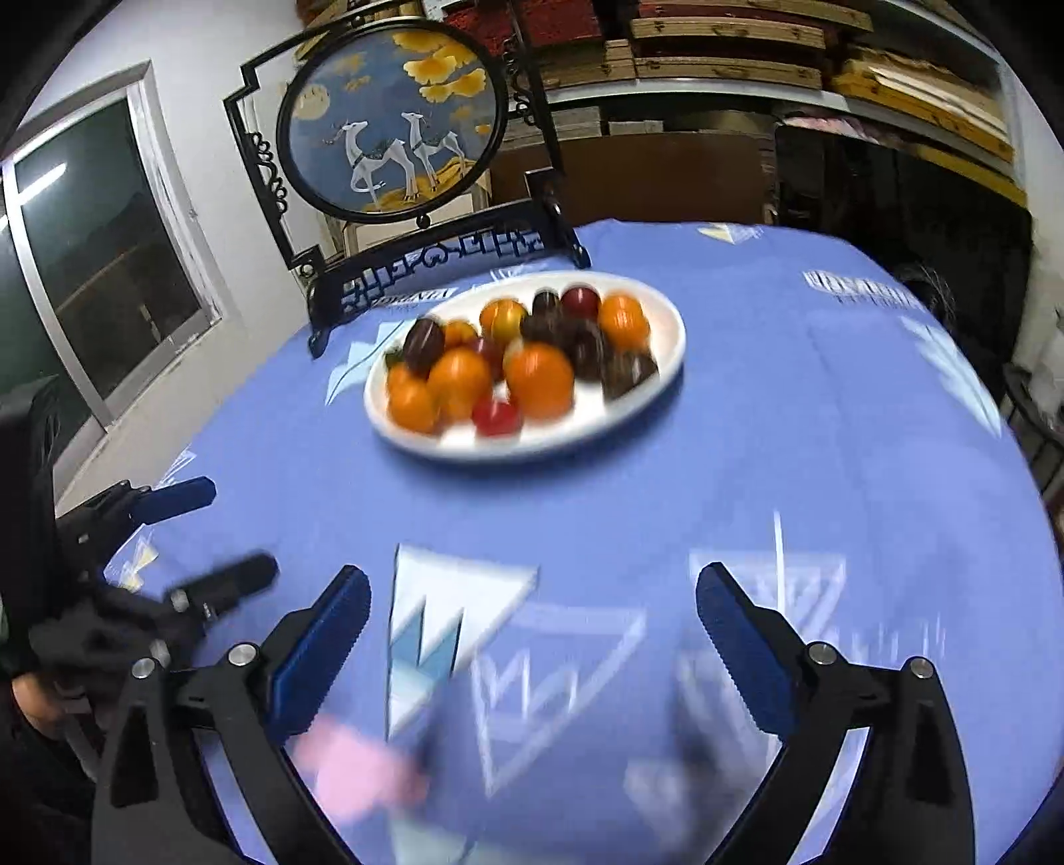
**Question:** Which side edge, left or right, would the black stand at (345, 287) leave the frame through if it took the longest horizontal path out?
**Answer:** right

**Question:** If someone looks at a mirrored copy of this photo, which side, left or right, should they search for the black stand at (345, 287)?
**Answer:** right

